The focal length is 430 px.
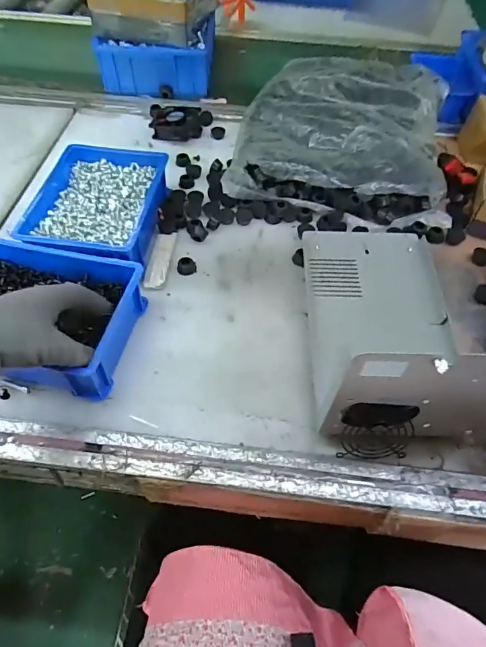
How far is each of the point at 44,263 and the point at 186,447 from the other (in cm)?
27.1

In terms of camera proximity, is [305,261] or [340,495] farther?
[305,261]

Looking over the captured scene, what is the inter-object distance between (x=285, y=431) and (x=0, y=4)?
1.315 meters

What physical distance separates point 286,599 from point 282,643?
4.7 cm

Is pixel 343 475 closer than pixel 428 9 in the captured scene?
Yes

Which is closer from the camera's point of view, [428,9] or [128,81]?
[128,81]

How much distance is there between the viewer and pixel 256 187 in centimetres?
59.9

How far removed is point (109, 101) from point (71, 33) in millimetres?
417

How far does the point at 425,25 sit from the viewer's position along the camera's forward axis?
0.968 metres

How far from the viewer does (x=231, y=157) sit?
681 mm

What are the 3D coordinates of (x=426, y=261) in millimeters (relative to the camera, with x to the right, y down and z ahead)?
(226, -77, 531)

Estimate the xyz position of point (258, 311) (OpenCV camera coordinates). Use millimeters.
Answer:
(19, -14, 520)

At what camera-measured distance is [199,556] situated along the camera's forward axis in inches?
19.49

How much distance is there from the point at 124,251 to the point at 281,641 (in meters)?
0.447

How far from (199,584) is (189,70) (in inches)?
30.96

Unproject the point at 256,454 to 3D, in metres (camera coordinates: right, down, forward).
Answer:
(0.013, 0.127, 0.418)

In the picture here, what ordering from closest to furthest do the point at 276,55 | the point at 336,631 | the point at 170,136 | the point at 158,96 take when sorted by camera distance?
1. the point at 336,631
2. the point at 170,136
3. the point at 158,96
4. the point at 276,55

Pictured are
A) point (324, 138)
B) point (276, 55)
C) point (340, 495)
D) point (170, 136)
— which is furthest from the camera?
point (276, 55)

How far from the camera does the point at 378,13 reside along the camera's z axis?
100.9 cm

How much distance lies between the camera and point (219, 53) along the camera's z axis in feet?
2.957

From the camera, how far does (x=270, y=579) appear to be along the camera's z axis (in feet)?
1.581

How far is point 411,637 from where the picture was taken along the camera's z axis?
405 mm

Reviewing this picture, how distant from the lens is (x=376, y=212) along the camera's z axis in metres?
0.593
